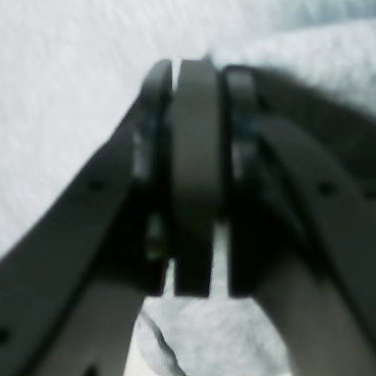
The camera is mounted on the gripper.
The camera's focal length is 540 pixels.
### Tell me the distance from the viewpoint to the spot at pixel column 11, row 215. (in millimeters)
297 millimeters

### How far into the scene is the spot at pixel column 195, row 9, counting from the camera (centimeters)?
20.9 centimeters

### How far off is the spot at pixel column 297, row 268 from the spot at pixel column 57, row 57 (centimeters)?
20.5 centimeters

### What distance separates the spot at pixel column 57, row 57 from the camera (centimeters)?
25.5 centimeters

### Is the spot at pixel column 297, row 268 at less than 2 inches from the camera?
No

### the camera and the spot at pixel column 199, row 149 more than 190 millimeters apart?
No

